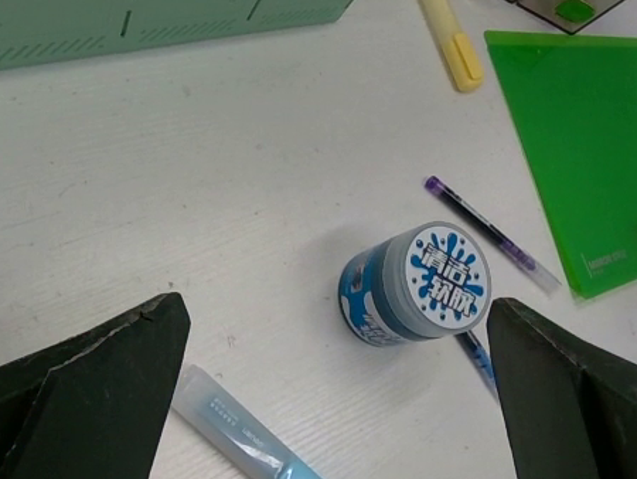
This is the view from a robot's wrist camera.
Question: Starting above the blue-white jar, does the gripper need to move right in the image to reach the purple pen near (527, 262)?
Answer: yes

Question: Where would you grab the blue-white jar, its right or left side, to pull it in toward the middle of the image?
Answer: left

Question: Stitching this image onto the right end of a panorama, would the purple pen near (527, 262) sit nearer the stitch line than the far edge?
Answer: no

Question: Is the blue pen near (473, 350)'s pixel x-coordinate greater than half the image width?
Answer: yes

